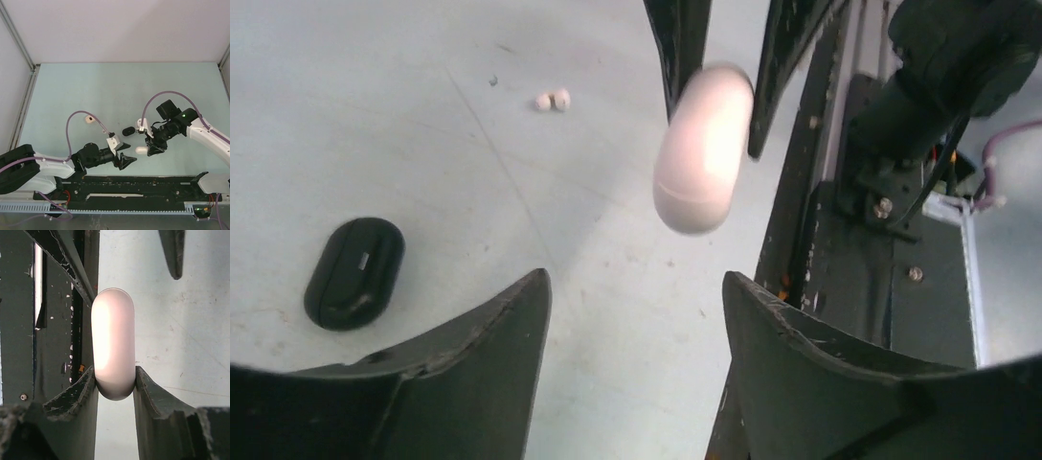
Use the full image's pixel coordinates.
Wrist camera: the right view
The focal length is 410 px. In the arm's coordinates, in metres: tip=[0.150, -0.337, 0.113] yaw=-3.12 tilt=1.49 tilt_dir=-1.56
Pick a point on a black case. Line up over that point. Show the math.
Black case: at (354, 273)
Going straight down, the gripper lands at: (605, 365)
Error right in the picture ≈ -0.137 m
Error up in the picture ≈ 0.035 m
Picture right, in the arm's axes = (cos(yaw), sin(yaw)) = (cos(-3.12), sin(-3.12)) = (-1.000, -0.022)
Picture up, in the arm's axes = (-sin(yaw), cos(yaw)) = (0.022, -1.000)
Move = error right * picture right + error up * picture up = -0.137 * (-1.000, -0.022) + 0.035 * (0.022, -1.000) = (0.138, -0.032) m
New position = tip + move = (0.150, -0.337) + (0.138, -0.032) = (0.288, -0.369) m
Distance to move = sqrt(0.138^2 + (-0.032)^2) = 0.142 m
Lined up before moving (within 0.02 m)? 0.142 >= 0.02, so no
